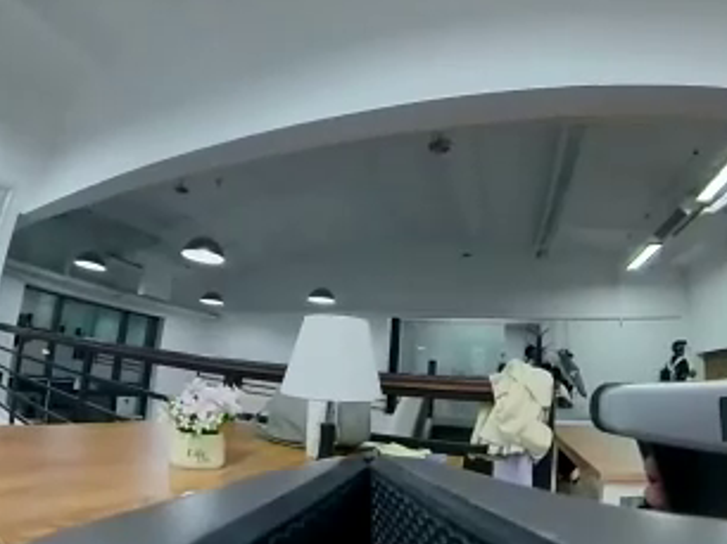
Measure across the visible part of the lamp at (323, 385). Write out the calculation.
Real size ≈ 18.2 cm
Endpoints: (284, 392), (375, 376)
Apparent size = √((375 − 284)² + (392 − 376)²) = 92 px
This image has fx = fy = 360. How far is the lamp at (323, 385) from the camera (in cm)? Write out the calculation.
Distance from the camera = focal length × real size / apparent size = 360 × 18.2 / 92 = 71.2 cm
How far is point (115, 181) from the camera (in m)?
2.288
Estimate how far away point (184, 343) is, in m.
5.803
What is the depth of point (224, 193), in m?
4.442
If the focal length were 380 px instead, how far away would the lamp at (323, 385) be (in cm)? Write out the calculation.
Distance from the camera = focal length × real size / apparent size = 380 × 18.2 / 92 = 75.2 cm
